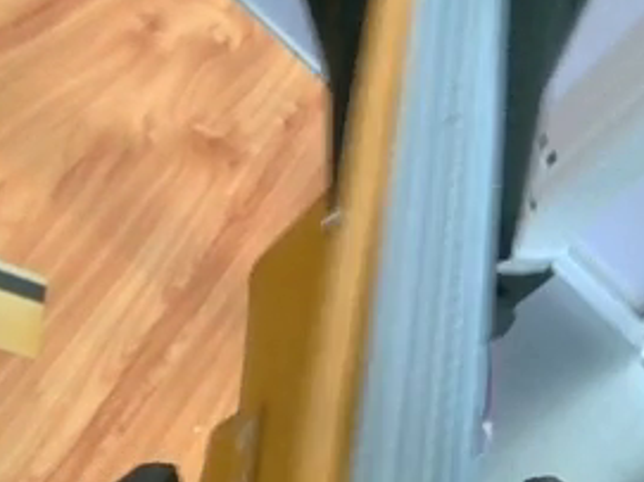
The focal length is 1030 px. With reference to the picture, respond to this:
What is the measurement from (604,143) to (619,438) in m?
0.388

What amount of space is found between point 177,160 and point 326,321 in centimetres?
59.1

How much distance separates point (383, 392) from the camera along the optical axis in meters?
0.098

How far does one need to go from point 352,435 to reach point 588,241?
2.866 ft

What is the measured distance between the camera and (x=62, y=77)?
0.660 metres

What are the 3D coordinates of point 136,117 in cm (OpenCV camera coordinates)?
(-12.0, -7.9, 68.2)

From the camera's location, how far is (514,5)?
0.436ft

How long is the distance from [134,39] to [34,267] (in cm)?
22.7

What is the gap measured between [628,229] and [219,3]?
0.403 metres

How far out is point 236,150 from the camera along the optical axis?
72.6 cm

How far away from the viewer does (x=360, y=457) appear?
0.095m

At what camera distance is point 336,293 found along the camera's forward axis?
104 millimetres

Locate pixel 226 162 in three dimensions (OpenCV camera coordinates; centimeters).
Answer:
(-6.4, -5.2, 71.4)

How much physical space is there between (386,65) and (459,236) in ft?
0.068

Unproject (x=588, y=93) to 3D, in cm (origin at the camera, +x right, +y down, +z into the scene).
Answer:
(13.4, -7.3, 52.3)

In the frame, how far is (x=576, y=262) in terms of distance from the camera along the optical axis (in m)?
0.928

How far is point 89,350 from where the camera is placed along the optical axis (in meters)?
0.550

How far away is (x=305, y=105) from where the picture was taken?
0.813m
